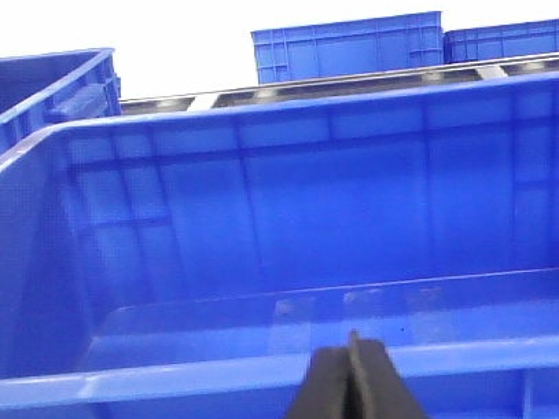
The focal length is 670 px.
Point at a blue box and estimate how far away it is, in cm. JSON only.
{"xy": [525, 39], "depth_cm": 190.5}
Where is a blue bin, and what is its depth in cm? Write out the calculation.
Location: (405, 40)
Edge pixels: (255, 58), (441, 37)
Apparent span = sqrt((441 - 255)^2 + (58 - 37)^2) = 187 px
Physical span ≈ 43.3 cm
Depth = focal length * physical span / apparent span = 670 * 43.3 / 187 = 155.1 cm
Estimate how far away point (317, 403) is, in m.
0.091
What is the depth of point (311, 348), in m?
0.494
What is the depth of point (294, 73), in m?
1.590
